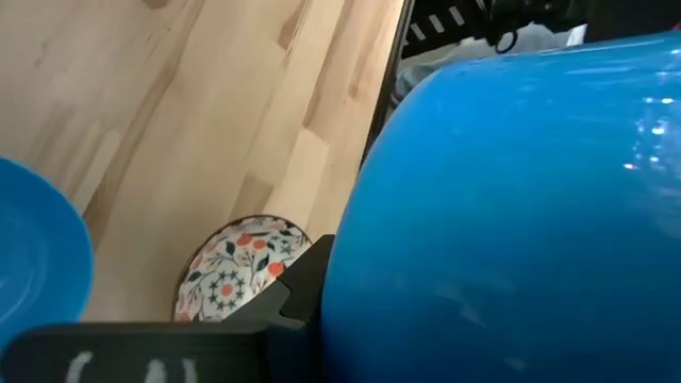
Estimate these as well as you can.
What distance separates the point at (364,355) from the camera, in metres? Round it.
0.06 m.
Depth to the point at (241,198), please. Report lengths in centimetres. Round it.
30 cm.
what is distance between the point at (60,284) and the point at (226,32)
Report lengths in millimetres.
220 mm.
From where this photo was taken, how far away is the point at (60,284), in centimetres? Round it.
19 cm.
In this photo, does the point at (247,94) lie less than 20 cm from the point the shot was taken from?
No.
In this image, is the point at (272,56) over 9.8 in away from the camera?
Yes.
